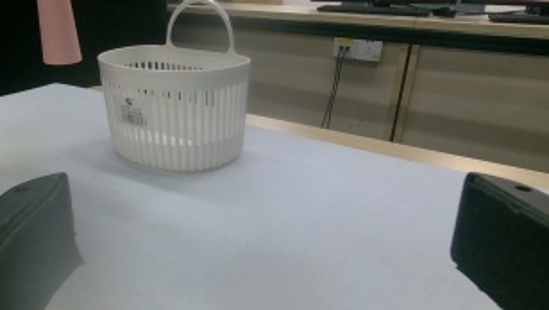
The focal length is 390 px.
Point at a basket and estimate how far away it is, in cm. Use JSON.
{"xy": [176, 88], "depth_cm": 33.8}
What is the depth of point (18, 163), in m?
0.397
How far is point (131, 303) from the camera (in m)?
0.227
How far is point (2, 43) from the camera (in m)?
1.080
